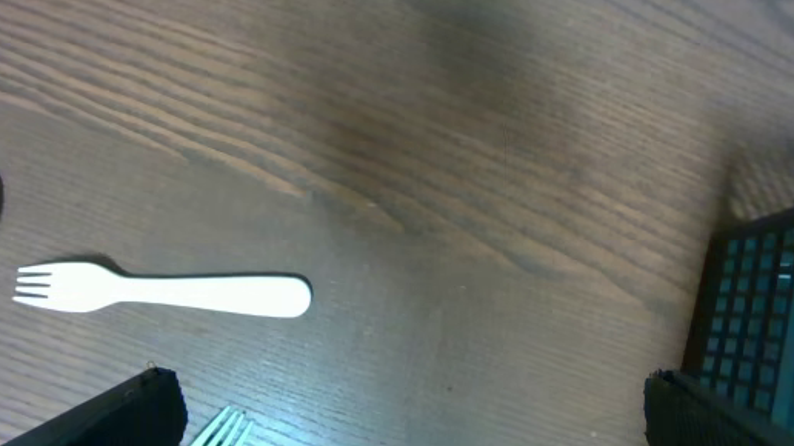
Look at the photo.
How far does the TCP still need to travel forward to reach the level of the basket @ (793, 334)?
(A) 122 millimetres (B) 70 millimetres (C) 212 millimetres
(A) 122 millimetres
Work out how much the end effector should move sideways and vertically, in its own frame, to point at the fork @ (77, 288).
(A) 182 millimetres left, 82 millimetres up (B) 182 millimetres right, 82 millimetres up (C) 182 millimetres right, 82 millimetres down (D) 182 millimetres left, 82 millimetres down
(D) 182 millimetres left, 82 millimetres down
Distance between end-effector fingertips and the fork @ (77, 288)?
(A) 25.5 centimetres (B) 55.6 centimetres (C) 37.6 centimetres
(A) 25.5 centimetres
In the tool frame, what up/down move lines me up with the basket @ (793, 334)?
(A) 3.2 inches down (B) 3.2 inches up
(A) 3.2 inches down
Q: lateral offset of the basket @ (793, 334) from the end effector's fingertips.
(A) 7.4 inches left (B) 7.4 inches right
(B) 7.4 inches right
